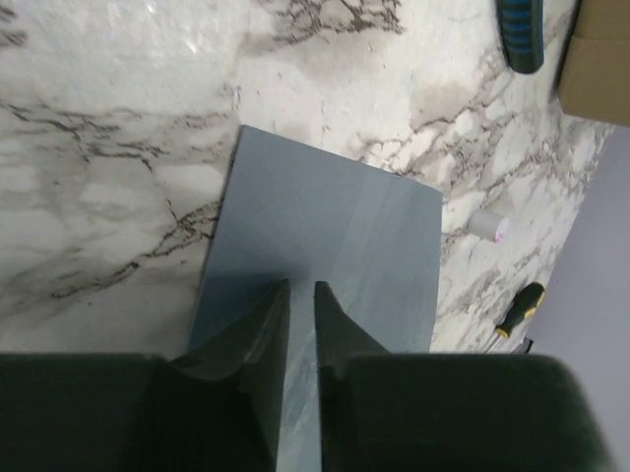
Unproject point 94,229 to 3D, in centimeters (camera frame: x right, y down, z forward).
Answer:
(-5.6, -0.3, 9.5)

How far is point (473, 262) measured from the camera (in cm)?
31.5

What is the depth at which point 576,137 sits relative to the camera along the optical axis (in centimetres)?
40.4

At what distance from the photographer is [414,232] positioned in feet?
0.702

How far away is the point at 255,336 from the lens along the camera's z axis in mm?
90

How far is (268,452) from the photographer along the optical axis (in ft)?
0.312

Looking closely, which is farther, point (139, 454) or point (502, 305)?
point (502, 305)

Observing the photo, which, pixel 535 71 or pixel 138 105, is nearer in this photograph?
pixel 138 105

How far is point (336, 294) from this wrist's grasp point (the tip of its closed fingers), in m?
0.035

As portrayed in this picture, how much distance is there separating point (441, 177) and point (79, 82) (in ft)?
0.596

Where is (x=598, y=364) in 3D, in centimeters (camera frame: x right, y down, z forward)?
(46.8, 20.6, 63.6)

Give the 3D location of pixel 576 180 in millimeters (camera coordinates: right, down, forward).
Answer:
(330, -77, 488)

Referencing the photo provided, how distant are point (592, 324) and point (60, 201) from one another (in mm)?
761

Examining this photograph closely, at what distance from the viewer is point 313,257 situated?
0.158 metres

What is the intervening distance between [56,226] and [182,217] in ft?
0.103

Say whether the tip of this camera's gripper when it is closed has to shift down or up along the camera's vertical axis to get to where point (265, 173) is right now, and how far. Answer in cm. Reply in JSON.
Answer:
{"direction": "up", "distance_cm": 4.1}

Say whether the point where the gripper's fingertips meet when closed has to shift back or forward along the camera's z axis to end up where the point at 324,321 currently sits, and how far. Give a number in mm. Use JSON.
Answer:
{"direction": "back", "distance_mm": 48}

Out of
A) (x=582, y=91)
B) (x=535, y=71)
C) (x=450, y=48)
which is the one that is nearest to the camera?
(x=450, y=48)

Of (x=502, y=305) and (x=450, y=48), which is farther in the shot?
(x=502, y=305)

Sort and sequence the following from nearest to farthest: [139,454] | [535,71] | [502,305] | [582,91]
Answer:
[139,454] < [535,71] < [582,91] < [502,305]

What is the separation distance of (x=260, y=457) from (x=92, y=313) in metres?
0.059

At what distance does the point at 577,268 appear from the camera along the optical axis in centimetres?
62.7

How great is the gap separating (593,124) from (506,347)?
33.0 centimetres

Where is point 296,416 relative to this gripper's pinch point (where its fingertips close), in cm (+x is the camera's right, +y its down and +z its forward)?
(-0.4, 7.2, 4.9)

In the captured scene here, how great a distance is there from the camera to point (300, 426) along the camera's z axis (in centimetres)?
20.5

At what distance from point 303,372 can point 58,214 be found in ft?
0.430

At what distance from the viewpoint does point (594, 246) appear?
0.605 meters
